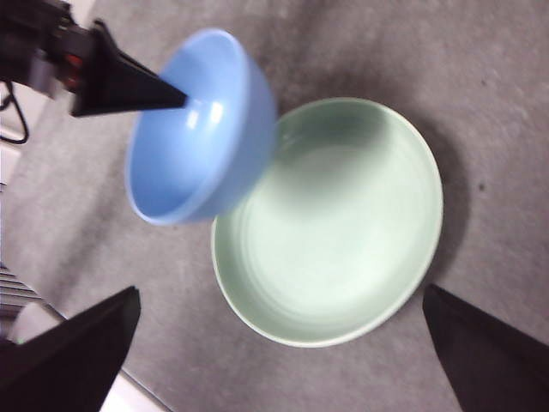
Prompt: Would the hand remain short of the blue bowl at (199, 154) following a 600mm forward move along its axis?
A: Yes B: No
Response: B

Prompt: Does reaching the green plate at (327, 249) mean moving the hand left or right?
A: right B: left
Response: A

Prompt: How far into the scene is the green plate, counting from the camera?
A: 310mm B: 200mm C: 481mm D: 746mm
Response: A

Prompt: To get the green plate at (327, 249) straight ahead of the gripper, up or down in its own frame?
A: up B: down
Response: B

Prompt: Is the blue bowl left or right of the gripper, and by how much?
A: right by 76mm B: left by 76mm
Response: B

